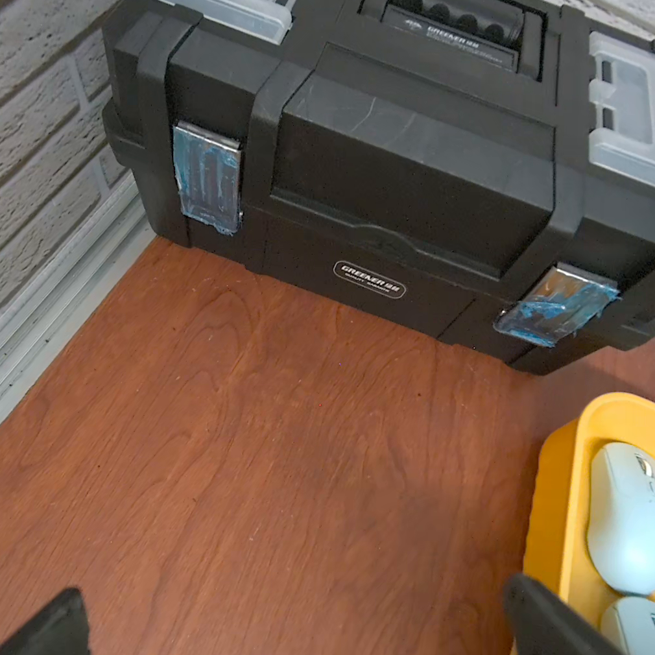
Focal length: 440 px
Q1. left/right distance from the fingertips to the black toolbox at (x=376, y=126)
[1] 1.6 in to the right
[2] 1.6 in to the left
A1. 1

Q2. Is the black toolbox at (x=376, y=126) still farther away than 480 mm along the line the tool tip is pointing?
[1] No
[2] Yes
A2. 1

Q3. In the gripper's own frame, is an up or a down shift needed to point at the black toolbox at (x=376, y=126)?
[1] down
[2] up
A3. 2

